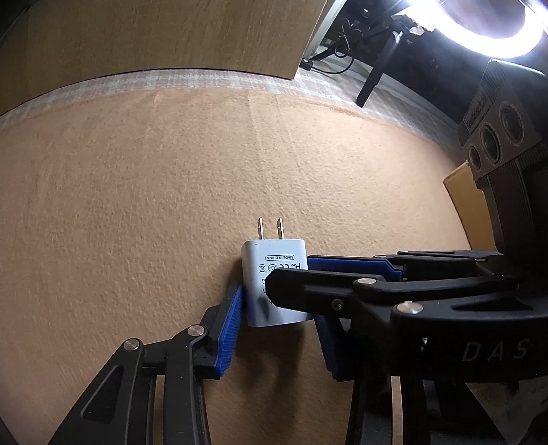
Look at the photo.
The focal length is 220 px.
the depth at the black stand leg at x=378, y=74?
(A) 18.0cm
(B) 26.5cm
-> (B) 26.5cm
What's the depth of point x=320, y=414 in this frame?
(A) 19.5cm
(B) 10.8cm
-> (B) 10.8cm
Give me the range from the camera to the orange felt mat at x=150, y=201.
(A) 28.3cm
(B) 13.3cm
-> (B) 13.3cm
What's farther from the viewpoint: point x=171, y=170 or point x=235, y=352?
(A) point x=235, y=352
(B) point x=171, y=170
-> (B) point x=171, y=170
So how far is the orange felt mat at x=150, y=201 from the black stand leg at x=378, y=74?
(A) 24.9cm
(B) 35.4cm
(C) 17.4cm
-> (B) 35.4cm
